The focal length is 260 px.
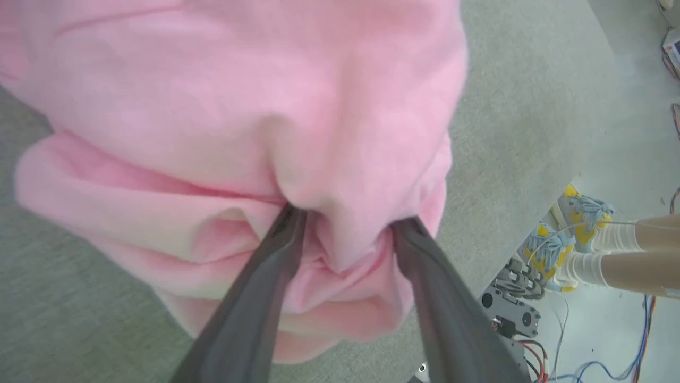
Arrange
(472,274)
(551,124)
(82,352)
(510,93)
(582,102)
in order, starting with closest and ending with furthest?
(82,352)
(472,274)
(510,93)
(551,124)
(582,102)

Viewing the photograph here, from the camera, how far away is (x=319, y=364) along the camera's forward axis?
0.135 m

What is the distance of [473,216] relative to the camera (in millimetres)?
186

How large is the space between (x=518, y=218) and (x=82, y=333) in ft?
0.900

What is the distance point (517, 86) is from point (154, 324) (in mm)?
291

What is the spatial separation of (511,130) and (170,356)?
0.262 meters

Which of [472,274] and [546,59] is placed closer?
[472,274]

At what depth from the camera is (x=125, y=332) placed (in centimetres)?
10.2

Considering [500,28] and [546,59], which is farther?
[546,59]

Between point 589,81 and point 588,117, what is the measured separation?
0.046m

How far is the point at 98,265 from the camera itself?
0.102m

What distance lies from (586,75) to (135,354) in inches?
17.39

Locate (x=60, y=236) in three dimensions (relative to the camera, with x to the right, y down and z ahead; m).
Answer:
(-0.110, 0.022, 0.098)

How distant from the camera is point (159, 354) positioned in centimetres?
10.4

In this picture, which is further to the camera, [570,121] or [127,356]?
[570,121]

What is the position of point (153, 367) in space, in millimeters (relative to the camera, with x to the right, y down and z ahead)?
(-76, 78, 103)

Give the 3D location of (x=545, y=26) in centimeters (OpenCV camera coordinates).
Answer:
(20.7, -15.3, 24.6)

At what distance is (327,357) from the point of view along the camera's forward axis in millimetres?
137

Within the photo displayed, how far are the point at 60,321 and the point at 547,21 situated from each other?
0.415 meters

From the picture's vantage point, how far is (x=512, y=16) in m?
0.221

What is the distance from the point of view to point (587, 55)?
28.3 centimetres

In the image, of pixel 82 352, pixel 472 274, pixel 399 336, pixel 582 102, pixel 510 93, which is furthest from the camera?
pixel 582 102

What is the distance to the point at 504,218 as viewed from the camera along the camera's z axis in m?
0.201
